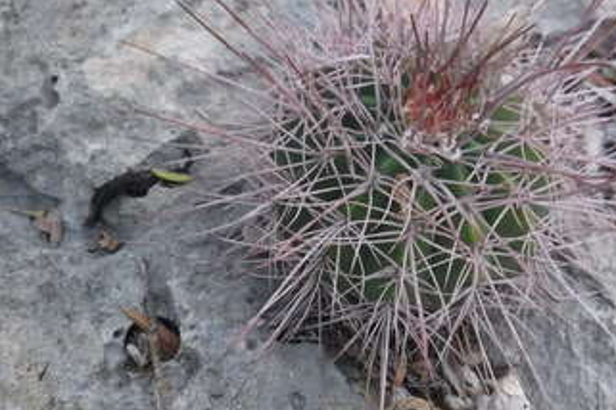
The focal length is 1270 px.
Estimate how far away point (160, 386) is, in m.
0.44
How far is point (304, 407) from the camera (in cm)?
44.5
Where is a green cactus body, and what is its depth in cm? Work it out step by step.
Position in the image: (411, 209)
Edges: (275, 161), (534, 225)
Apparent size = √((534 − 275)² + (225 − 161)²) = 267 px
Real size ≈ 9.0 cm
Distance = focal length × real size / apparent size = 1270 × 9.0 / 267 = 42.8 cm
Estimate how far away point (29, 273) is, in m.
0.46
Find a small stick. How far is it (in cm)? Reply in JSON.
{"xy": [158, 384], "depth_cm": 44.1}
